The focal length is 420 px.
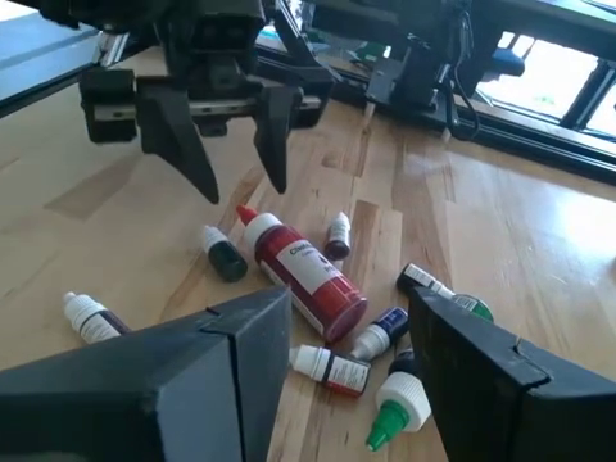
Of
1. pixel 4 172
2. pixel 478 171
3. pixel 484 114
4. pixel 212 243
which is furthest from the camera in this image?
pixel 484 114

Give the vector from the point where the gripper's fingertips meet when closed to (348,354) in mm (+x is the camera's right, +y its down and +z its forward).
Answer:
(11, 52, 128)

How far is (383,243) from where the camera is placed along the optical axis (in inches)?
13.60

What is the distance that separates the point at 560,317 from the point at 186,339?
1.126 ft

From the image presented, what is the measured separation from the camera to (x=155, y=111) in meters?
0.27

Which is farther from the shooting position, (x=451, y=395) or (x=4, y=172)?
(x=4, y=172)

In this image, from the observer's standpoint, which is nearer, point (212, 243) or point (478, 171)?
point (212, 243)

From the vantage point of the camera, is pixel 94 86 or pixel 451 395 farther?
pixel 94 86

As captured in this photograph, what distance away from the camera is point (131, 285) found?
0.26 meters

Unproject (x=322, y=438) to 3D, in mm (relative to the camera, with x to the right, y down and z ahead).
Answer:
(8, 105, 210)

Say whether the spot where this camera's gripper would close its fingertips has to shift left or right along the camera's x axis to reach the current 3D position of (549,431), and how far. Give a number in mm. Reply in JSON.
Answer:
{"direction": "right", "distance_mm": 18}

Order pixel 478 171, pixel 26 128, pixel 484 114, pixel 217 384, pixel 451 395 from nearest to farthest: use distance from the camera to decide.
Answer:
pixel 217 384
pixel 451 395
pixel 26 128
pixel 478 171
pixel 484 114

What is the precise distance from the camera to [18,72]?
1.96m

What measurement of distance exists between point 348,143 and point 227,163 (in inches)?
5.96

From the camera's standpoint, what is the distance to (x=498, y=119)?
0.60 meters

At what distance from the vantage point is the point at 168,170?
1.162 ft

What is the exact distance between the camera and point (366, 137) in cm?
49.2

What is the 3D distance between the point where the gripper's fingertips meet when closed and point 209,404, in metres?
0.06

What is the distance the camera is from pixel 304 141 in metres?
0.45

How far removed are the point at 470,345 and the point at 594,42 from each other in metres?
1.04

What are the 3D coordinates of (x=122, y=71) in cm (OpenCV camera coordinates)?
(-11.8, -10.2, 26.7)

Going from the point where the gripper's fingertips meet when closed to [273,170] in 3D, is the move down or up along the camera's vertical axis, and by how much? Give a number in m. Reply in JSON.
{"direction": "up", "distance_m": 0.062}

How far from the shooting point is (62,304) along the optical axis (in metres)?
0.23

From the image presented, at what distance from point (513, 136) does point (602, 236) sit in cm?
18.4

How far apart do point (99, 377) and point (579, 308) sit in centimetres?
38.3

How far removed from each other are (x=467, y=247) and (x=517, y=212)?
4.34 inches

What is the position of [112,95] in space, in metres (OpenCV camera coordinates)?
(-0.128, -0.088, 0.273)
